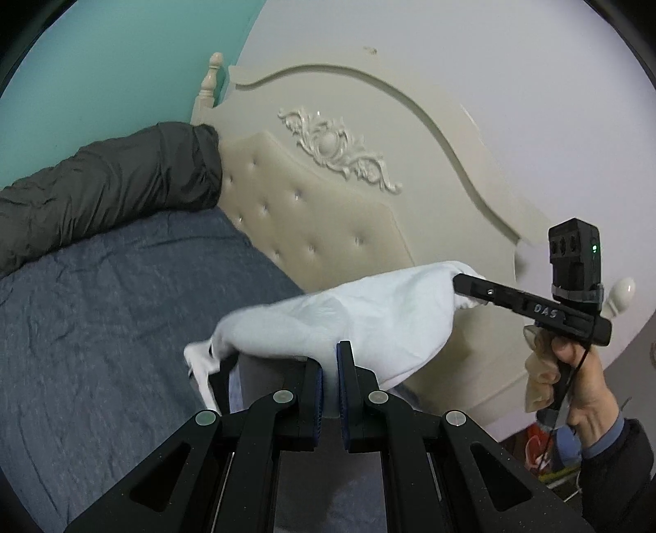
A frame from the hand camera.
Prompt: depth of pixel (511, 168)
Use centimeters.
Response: That's 39.4 cm.

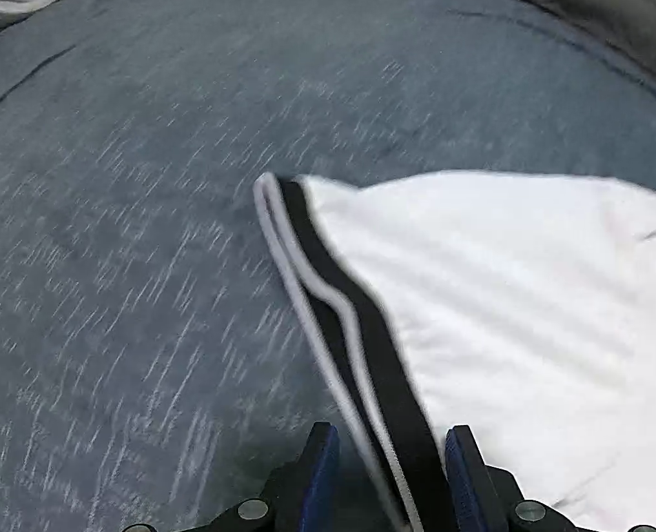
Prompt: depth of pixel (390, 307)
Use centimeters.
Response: That's 14.5 cm.

